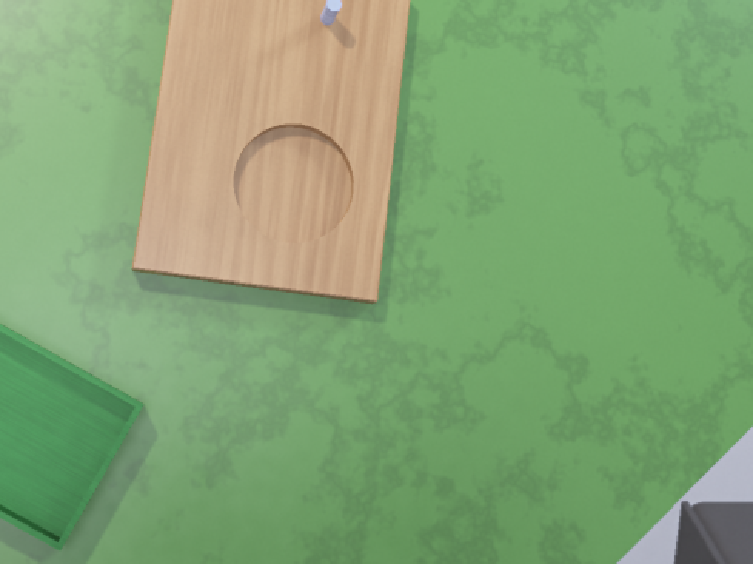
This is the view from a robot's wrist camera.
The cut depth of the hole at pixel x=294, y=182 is 5 mm.
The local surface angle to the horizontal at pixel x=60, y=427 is 0°.
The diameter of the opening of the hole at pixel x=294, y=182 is 41 mm.
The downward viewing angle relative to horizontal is 77°.
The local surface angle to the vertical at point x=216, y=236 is 90°.
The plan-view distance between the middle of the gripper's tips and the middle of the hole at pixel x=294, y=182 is 91 mm.
